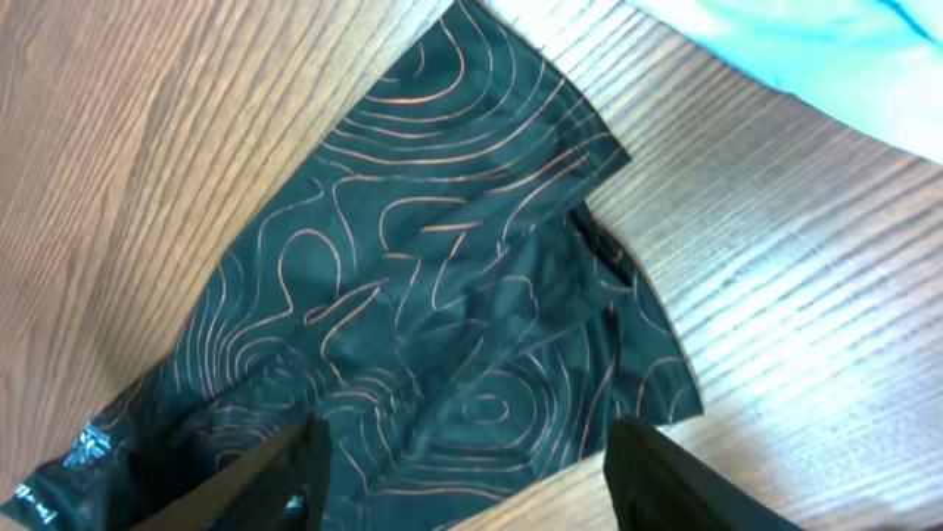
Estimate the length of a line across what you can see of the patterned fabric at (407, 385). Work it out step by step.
True size: about 24.4 cm
Opposite edges: (240, 235), (521, 487)
Size in the image = sqrt((521 - 240)^2 + (487 - 235)^2) = 377 px
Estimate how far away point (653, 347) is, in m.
0.255
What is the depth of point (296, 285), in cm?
29.8
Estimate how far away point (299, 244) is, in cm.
28.7
